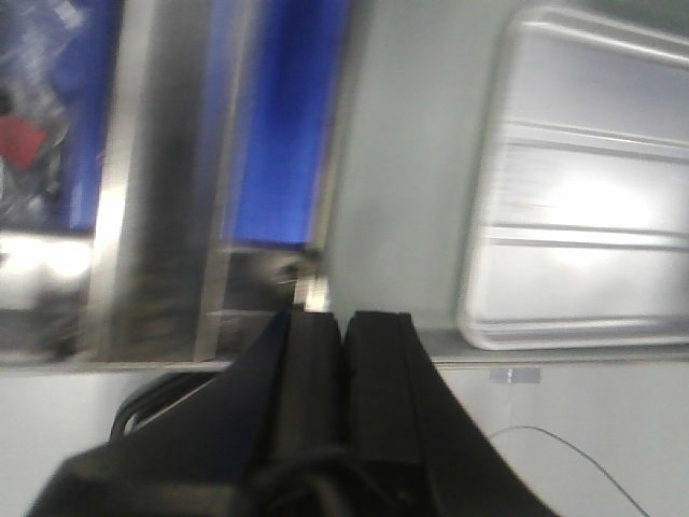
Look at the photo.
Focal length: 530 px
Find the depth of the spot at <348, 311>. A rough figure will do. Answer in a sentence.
The distance between the lens and the spot at <348, 311> is 25 cm.

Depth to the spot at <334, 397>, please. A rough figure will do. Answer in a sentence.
Looking through the camera, the spot at <334, 397> is about 9 cm away.

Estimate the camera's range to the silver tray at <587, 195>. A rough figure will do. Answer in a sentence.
In camera coordinates, the silver tray at <587, 195> has a depth of 27 cm.

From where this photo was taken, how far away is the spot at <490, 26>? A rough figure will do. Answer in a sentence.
From where the picture was taken, the spot at <490, 26> is about 25 cm away.

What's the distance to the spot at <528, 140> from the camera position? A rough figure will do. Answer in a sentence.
The distance between the lens and the spot at <528, 140> is 26 cm.

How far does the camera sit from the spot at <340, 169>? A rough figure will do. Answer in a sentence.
The distance between the camera and the spot at <340, 169> comes out to 24 cm.

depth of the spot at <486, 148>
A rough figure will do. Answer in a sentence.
Looking through the camera, the spot at <486, 148> is about 26 cm away.

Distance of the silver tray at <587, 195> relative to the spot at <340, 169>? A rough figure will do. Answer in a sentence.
The silver tray at <587, 195> lies at a distance from the spot at <340, 169> of about 13 cm.

